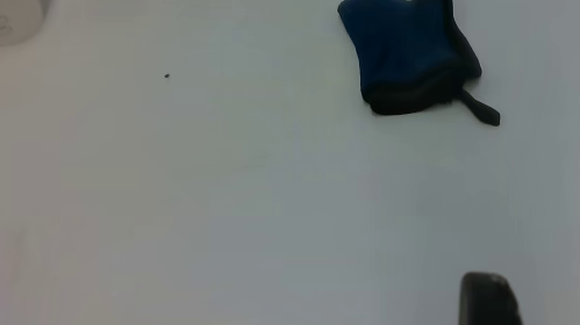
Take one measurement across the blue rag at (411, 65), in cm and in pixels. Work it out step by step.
Actual span: about 9.8 cm
Edge pixels: (361, 85), (468, 43)
Span in pixels = sqrt((468 - 361)^2 + (85 - 43)^2) = 115 px
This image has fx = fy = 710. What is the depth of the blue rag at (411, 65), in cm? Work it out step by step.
Depth = focal length * actual span / span in pixels = 710 * 9.8 / 115 = 60.5 cm
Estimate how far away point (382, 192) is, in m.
0.530
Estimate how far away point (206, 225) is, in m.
0.521
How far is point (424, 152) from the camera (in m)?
0.547
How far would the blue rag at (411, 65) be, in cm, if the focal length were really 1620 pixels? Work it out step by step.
Depth = focal length * actual span / span in pixels = 1620 * 9.8 / 115 = 138.1 cm
